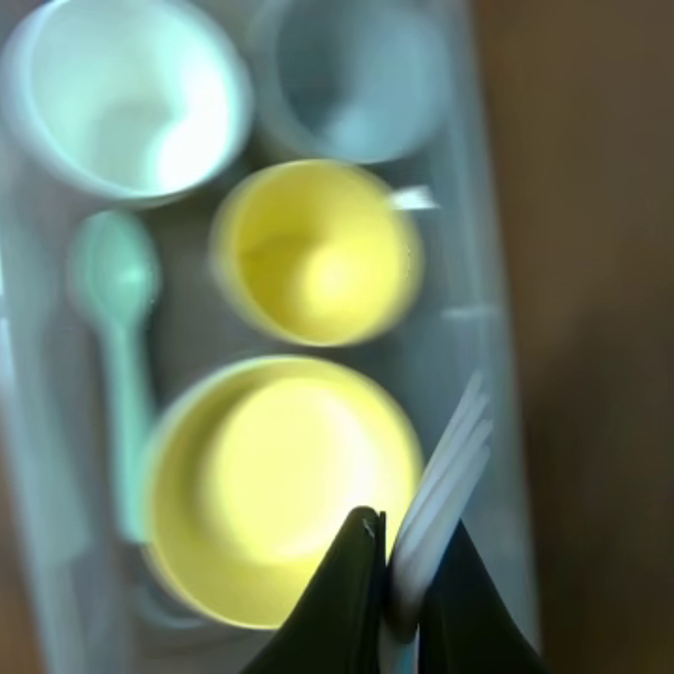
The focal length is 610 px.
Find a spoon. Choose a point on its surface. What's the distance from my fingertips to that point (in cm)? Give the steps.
Where the fingertips would meet: pixel (395, 557), depth ≈ 9.5 cm
Spoon: pixel (113, 261), depth ≈ 29.7 cm
Ahead = object depth − fingertip depth = 29.7 − 9.5 = 20.2 cm
Right of the fingertips ≈ -13.9 cm
Down from the fingertips ≈ -7.1 cm
Distance = √(ahead² + right² + down²) = √(20.2² + (-13.9)² + (-7.1)²) = 25.5 cm
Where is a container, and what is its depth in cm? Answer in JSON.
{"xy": [113, 626], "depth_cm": 29.6}
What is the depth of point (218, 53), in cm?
22.9
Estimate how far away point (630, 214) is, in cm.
40.5
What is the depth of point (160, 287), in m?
0.305
